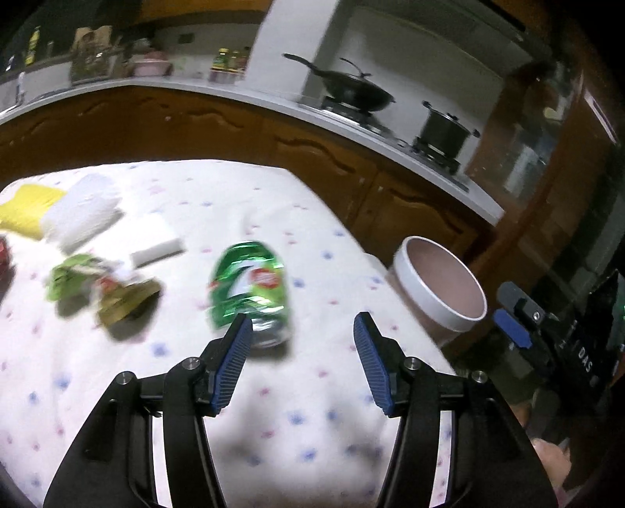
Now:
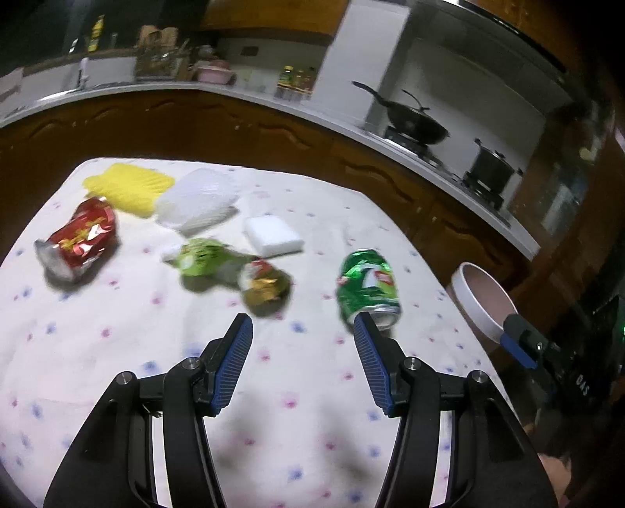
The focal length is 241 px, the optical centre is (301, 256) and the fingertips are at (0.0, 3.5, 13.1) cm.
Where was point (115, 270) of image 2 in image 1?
[10, 301]
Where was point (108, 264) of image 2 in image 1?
[6, 296]
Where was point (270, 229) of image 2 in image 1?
[144, 231]
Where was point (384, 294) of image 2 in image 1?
[259, 302]
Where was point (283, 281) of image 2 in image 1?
[138, 296]
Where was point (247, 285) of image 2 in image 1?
[96, 307]
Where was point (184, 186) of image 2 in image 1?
[67, 199]
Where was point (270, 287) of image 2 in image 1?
[119, 307]
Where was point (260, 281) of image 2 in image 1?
[106, 302]
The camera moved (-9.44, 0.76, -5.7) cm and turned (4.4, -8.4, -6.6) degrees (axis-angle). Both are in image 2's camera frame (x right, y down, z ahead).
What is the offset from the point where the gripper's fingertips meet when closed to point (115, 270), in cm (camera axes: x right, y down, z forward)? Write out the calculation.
Match in image 1: (10, 301)
Lens distortion: too large to triangulate
Depth by eye ≈ 19.2 cm
Right of the camera ≈ -19.0 cm
Down from the camera ≈ 1.5 cm
From the fingertips = (right, down, depth) - fingertips = (-19.0, 1.5, 19.2) - (0.0, 3.5, 13.1) = (-19.0, -2.0, 6.1) cm
Would the fingertips close on that exact spot? no
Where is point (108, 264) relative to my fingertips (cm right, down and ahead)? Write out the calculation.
Match in image 1: (6, 296)
Lens distortion: too large to triangulate
Depth by eye ≈ 19.3 cm
Right of the camera ≈ -20.2 cm
Down from the camera ≈ 0.9 cm
From the fingertips = (right, down, depth) - fingertips = (-20.2, 0.9, 19.3) - (0.0, 3.5, 13.1) = (-20.2, -2.6, 6.2) cm
Would the fingertips close on that exact spot? no
